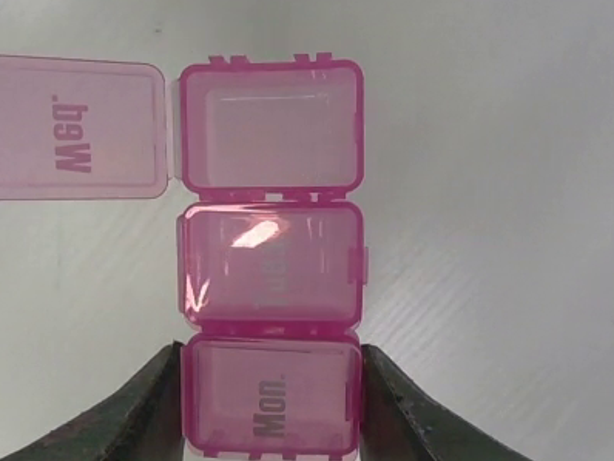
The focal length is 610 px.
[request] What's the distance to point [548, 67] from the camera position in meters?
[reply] 0.230 m
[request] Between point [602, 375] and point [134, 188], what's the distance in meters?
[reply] 0.206 m
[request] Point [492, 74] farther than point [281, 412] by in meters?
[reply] 0.103 m
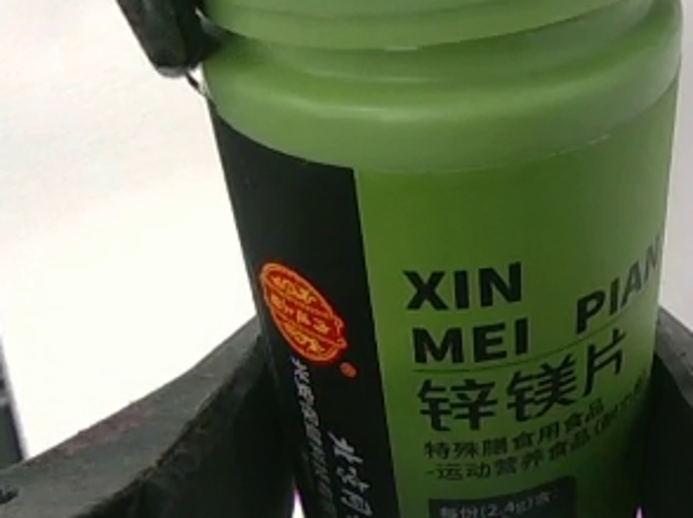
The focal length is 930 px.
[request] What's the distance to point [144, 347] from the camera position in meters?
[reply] 0.399 m
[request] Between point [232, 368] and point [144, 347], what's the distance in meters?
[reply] 0.291 m
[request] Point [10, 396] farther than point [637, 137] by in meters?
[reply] 0.321 m
